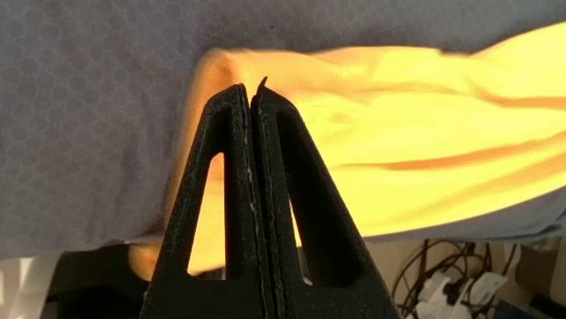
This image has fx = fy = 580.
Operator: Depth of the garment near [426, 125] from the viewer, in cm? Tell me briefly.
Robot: Around 32.9 centimeters.
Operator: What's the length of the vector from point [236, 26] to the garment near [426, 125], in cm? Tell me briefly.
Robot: The distance is about 13.0 centimeters.
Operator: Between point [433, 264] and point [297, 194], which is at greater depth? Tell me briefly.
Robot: Point [433, 264] is the farther one.
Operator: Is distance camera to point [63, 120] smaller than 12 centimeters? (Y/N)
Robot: N
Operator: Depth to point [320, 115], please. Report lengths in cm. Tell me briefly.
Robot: 26.8 centimeters from the camera.
